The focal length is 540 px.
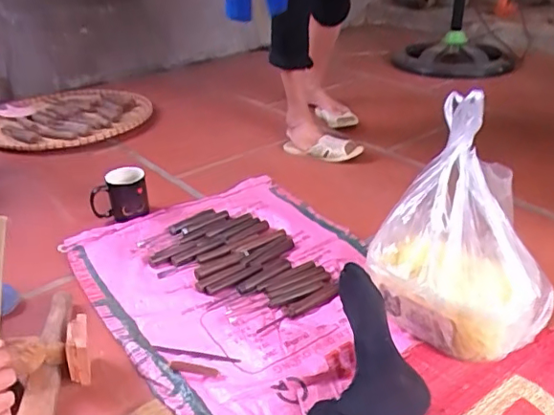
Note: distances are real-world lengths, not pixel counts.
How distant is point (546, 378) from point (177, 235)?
668 mm

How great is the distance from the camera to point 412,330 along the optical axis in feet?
2.706

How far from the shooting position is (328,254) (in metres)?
1.009

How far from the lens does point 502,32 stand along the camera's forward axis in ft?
6.787

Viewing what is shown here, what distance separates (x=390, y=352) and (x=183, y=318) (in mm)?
342

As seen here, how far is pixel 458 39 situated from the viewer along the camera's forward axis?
1.891 meters

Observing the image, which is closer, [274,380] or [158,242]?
[274,380]

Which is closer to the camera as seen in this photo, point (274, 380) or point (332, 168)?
point (274, 380)

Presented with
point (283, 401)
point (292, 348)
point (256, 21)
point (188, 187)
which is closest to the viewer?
point (283, 401)

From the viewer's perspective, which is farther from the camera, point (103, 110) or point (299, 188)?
point (103, 110)

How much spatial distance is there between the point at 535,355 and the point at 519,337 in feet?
0.174

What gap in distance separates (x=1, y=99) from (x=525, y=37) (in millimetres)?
1823

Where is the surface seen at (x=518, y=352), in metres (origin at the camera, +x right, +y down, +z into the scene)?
(0.344, 0.207, 0.776)

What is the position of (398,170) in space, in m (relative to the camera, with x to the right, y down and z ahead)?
(0.301, -0.091, 1.349)

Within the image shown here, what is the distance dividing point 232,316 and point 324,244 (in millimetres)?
257

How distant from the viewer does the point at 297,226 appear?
3.564ft

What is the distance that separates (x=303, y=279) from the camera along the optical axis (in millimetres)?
938

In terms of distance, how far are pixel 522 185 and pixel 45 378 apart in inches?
39.28

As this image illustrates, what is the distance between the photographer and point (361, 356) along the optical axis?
0.695 metres

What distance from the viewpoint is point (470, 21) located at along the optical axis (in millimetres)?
2117

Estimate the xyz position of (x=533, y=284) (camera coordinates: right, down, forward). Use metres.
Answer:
(0.347, 0.104, 0.737)

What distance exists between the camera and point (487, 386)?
0.737 meters

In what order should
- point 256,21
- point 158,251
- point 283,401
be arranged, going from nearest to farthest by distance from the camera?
point 283,401, point 158,251, point 256,21
